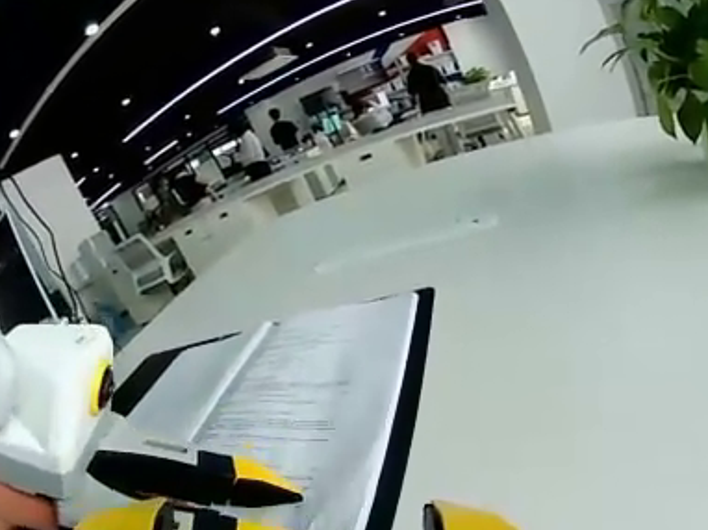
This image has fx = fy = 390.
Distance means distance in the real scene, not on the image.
| d(the point at [303, 117], the point at [614, 215]) | 561.0 centimeters |
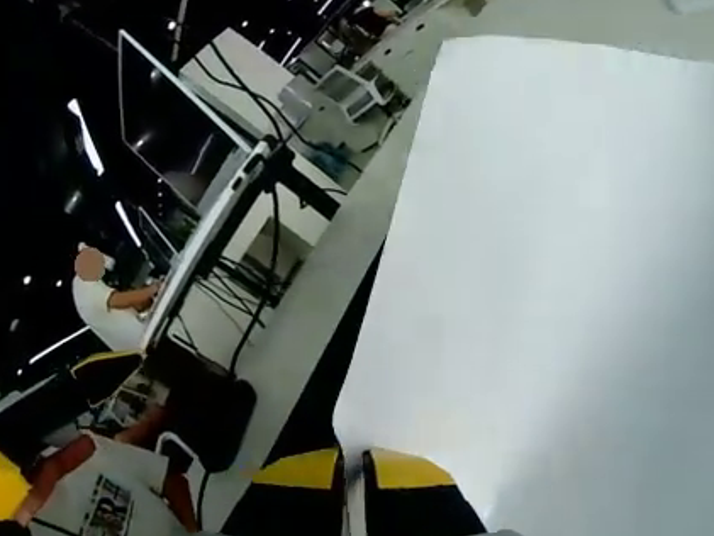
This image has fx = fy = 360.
| d(the point at [379, 58], the point at [353, 104]) | 56.1 centimeters |
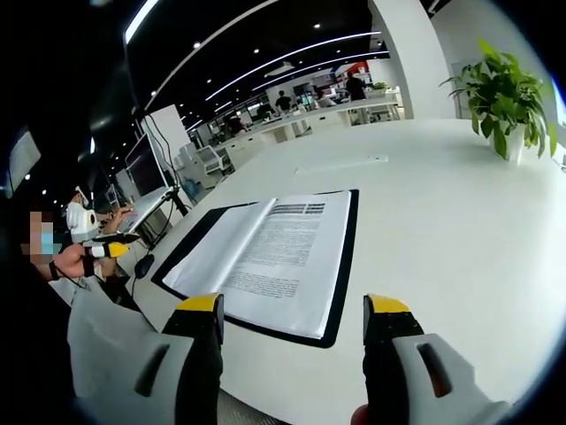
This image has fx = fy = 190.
| d(the point at [327, 311], the point at [299, 72]) | 651.7 centimeters |
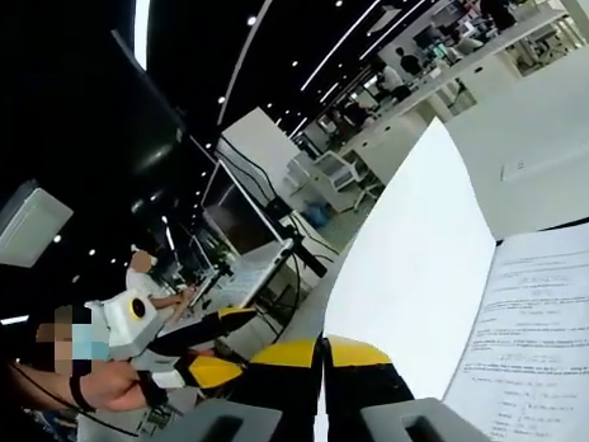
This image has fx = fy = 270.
| d(the point at [340, 194], the point at [278, 165]) | 145.4 centimeters |
